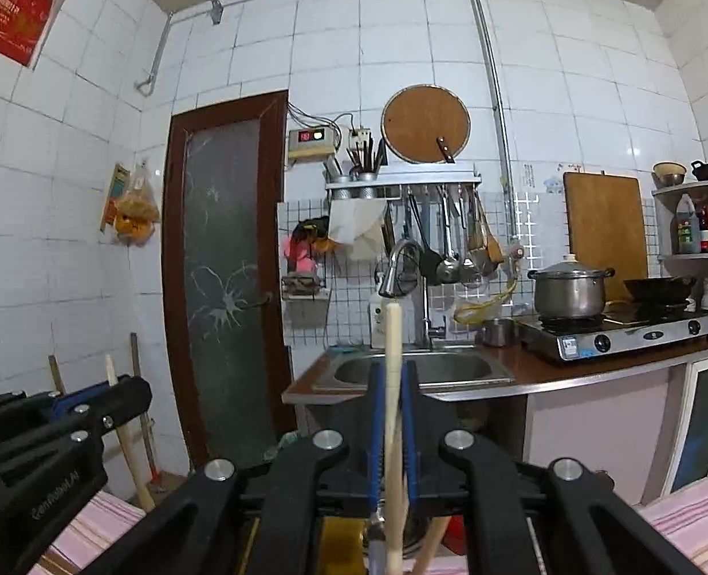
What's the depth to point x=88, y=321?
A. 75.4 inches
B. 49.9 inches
B.
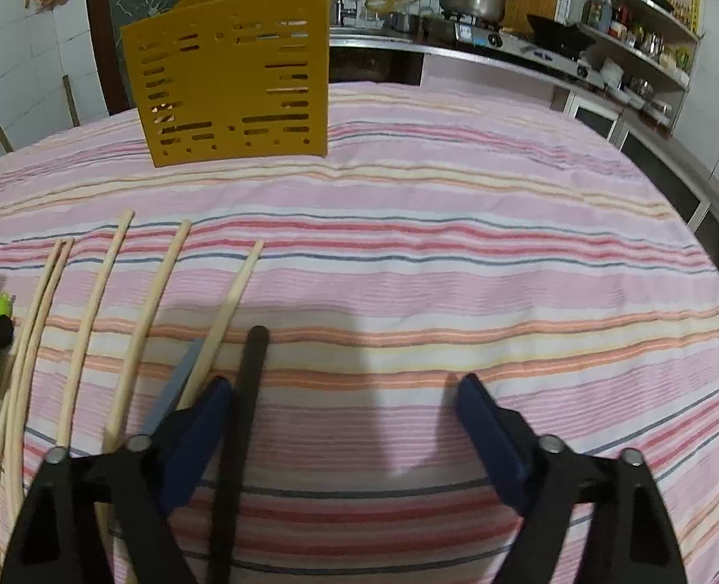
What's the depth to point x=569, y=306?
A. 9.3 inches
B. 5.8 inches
B.
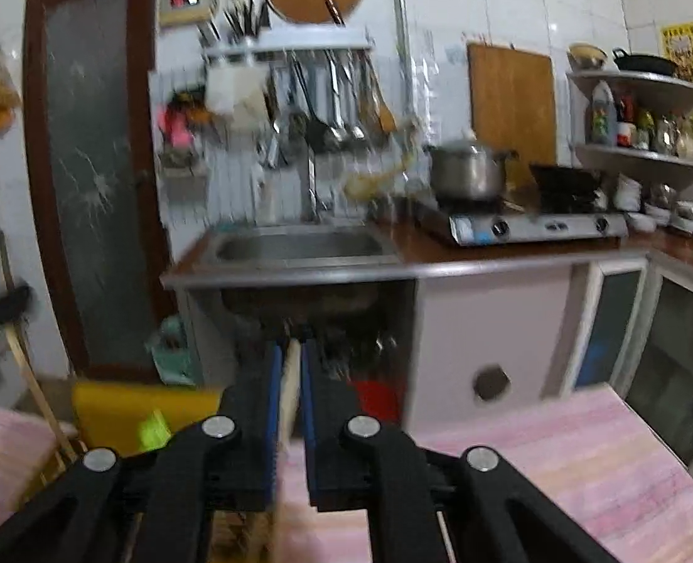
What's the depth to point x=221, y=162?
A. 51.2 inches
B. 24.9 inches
A.
